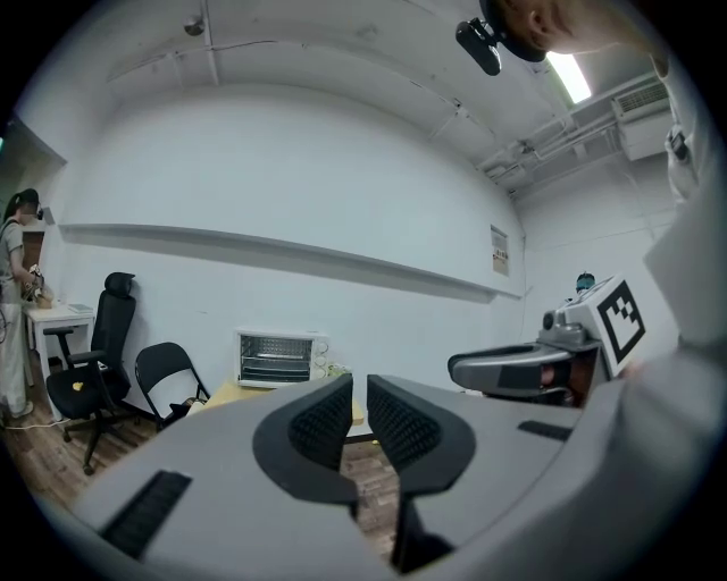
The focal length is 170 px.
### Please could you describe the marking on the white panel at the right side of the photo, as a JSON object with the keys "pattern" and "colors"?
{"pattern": "square fiducial marker made of blocky shapes", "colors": ["black", "white"]}

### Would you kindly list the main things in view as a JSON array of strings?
["gripper jaws", "second gripper device", "toaster oven", "office chair", "folding chair", "desk", "people", "ceiling light", "wooden floor", "white wall"]

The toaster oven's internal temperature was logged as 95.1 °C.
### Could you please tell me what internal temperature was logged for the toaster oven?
95.1 °C

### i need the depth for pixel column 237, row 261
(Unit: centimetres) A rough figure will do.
99 centimetres

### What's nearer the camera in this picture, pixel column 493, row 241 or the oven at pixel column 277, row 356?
the oven at pixel column 277, row 356

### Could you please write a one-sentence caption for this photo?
A fisheye view over a gripper's jaws shows a white-walled room with people, chairs and various equipment.

